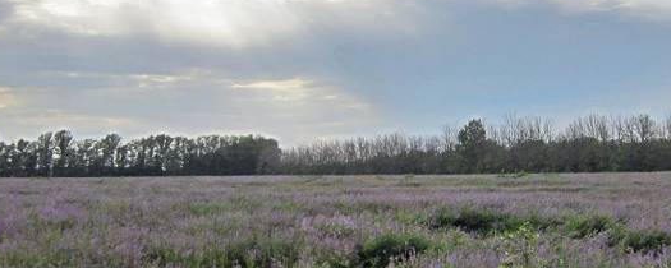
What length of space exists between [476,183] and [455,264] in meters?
19.3

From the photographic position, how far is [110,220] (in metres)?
7.67

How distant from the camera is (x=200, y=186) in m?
19.2

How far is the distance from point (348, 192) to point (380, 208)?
218 inches

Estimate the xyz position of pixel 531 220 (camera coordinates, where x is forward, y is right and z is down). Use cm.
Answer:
(827, 275, 122)

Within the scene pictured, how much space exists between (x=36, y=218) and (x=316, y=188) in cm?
1086

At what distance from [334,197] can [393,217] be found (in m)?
4.13

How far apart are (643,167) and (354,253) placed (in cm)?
7294

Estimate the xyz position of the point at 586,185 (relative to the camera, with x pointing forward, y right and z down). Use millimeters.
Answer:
(19072, 8258, 1747)

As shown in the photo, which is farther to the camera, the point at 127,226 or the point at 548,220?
the point at 548,220

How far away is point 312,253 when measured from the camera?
18.2 ft

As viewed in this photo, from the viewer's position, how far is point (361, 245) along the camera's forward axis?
19.4ft

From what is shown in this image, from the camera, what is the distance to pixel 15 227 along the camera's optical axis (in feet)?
23.6

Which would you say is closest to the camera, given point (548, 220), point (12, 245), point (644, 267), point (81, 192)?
point (644, 267)

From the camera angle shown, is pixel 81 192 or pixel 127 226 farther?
pixel 81 192

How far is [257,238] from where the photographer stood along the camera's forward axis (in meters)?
6.00

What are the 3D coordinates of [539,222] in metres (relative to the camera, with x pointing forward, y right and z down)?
(8.18, 2.85, 1.25)

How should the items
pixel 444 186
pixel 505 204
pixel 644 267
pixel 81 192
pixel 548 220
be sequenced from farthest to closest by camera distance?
pixel 444 186 → pixel 81 192 → pixel 505 204 → pixel 548 220 → pixel 644 267

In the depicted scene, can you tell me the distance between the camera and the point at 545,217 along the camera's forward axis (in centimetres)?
830

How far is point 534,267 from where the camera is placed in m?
4.07

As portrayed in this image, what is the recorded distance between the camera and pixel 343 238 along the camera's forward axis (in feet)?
20.3

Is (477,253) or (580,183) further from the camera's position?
(580,183)

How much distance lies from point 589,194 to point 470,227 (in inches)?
271
